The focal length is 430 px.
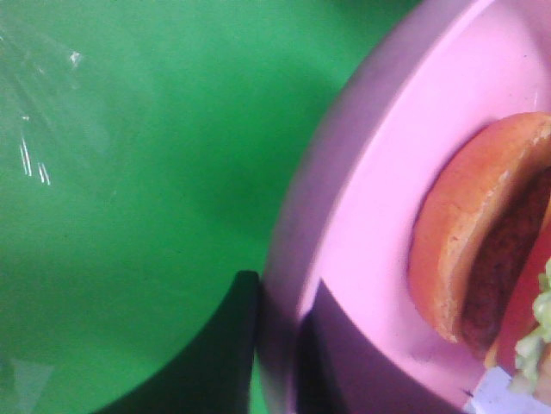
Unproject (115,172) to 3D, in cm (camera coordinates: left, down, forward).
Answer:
(7.9, -0.9, 21.5)

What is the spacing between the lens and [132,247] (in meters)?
0.227

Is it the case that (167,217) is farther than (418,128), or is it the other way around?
(167,217)

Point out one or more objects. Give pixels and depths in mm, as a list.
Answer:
- burger (482, 250): 151 mm
- plate (379, 197): 136 mm

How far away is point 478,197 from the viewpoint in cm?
14.3

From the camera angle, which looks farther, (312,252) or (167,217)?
(167,217)

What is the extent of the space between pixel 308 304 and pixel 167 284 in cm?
16.6

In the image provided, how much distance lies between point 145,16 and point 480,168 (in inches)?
6.33

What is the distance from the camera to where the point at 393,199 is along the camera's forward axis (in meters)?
0.142

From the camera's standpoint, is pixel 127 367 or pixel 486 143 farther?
pixel 127 367

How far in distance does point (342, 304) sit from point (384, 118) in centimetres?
7.1

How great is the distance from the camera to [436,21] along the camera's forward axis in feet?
0.285

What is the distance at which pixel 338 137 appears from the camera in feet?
0.298

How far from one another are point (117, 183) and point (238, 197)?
74 mm

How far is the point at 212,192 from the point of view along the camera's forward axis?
9.86 inches

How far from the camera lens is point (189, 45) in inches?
8.72

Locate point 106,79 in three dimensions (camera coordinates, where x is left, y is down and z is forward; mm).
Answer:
(79, -52, 201)

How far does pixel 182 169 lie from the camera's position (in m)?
0.235
